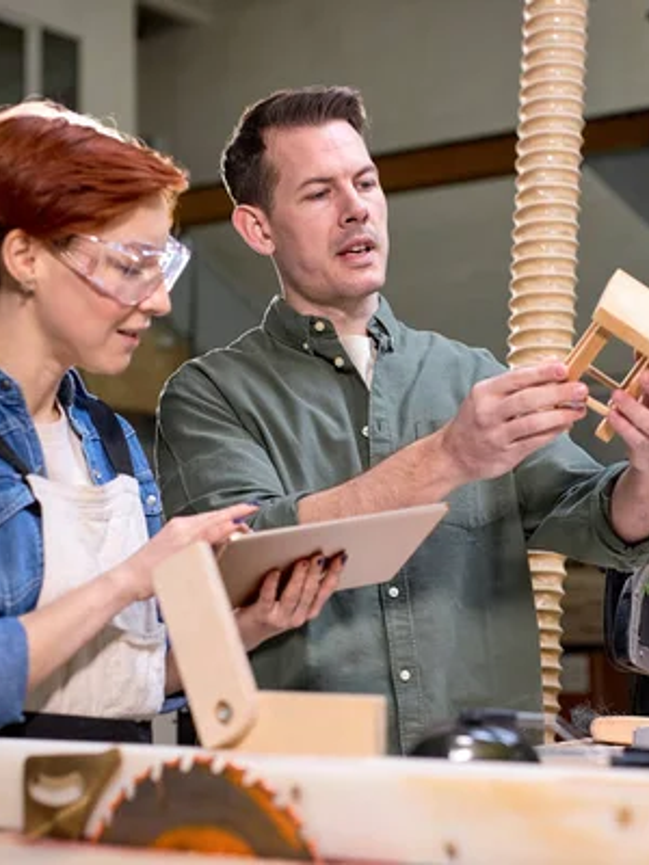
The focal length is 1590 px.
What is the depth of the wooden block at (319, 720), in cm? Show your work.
Opposite edges: (239, 741), (387, 748)
True size ≈ 13.9 cm
Size in pixels = √((387 - 239)² + (748 - 741)²) = 148 px
Distance = focal length · true size / size in pixels = 1590 · 13.9 / 148 = 149.3 cm
